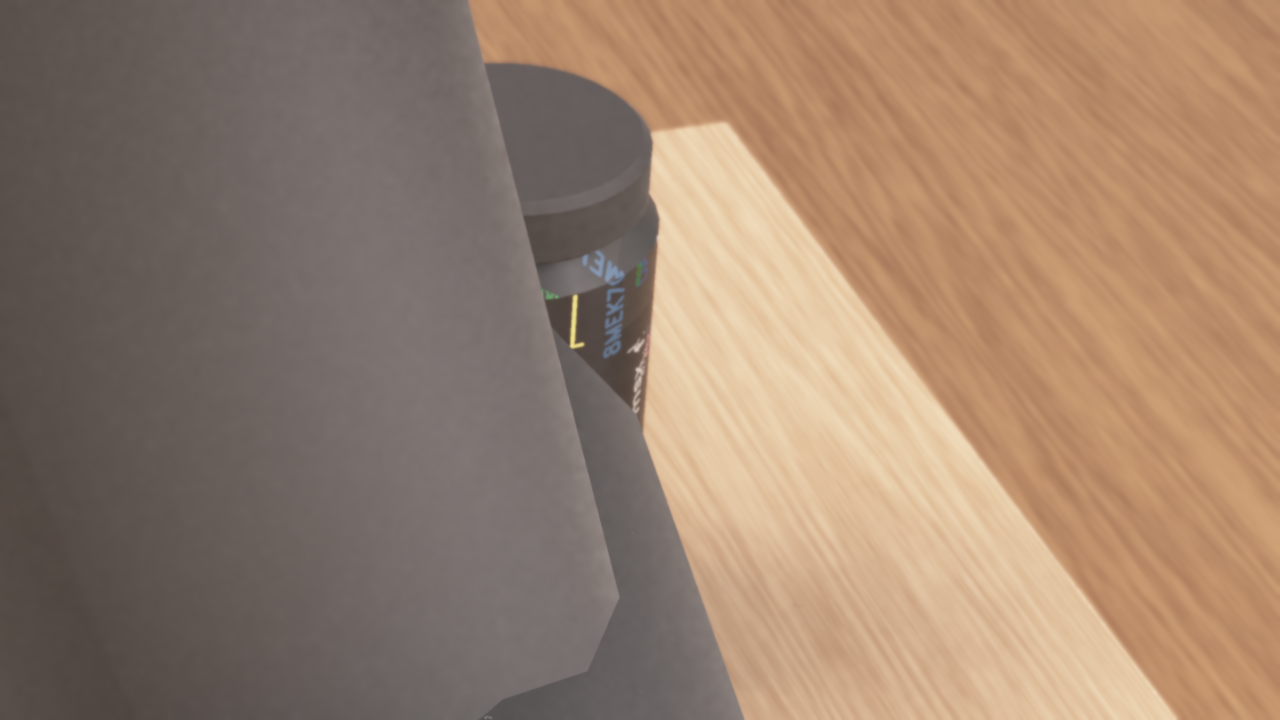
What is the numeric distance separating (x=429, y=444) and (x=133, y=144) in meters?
0.055

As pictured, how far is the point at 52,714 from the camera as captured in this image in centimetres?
33.5

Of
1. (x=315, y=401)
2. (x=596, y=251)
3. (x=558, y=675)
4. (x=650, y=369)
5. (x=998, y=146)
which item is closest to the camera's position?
(x=315, y=401)

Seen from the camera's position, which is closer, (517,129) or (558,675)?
(558,675)

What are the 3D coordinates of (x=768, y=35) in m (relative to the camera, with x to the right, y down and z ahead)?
(0.104, -0.262, 2.382)

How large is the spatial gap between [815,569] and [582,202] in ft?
0.498

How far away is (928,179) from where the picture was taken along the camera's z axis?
2214 mm

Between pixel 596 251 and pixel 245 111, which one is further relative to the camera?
pixel 596 251

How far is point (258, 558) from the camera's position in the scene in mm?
317

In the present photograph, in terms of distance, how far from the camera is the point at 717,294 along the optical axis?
77.7 centimetres

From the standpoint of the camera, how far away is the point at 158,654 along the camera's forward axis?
1.062 feet

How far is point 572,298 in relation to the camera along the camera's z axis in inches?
22.61

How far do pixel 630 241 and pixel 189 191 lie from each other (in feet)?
0.977

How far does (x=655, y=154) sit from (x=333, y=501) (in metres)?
0.522

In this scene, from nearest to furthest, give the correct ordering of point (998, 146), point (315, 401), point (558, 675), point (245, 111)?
point (245, 111), point (315, 401), point (558, 675), point (998, 146)

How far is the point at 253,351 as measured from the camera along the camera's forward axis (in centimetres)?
30.3

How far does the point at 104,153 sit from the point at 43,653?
70 mm

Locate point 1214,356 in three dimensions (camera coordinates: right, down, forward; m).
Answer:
(0.398, -0.002, 2.044)

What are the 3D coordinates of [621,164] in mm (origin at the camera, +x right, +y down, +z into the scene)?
(-4, -38, 576)

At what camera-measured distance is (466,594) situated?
33.6 cm

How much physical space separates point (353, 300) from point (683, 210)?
19.94 inches

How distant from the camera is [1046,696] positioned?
0.654 metres
